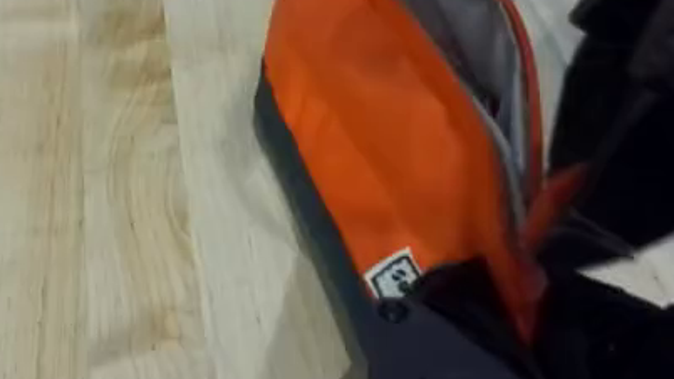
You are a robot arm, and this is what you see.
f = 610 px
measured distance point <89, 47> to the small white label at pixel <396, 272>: 9.2 in
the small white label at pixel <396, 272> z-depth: 7.7 in
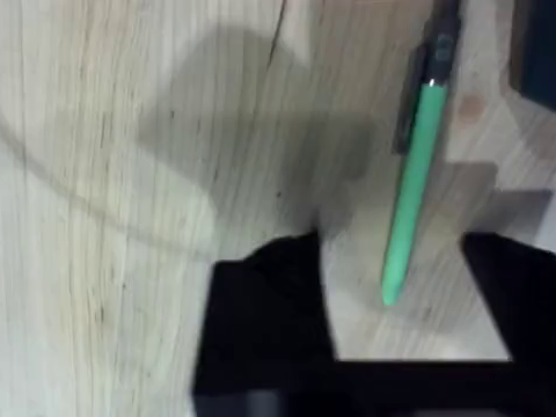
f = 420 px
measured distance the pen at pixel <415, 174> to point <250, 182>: 2.8 in
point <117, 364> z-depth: 9.7 in
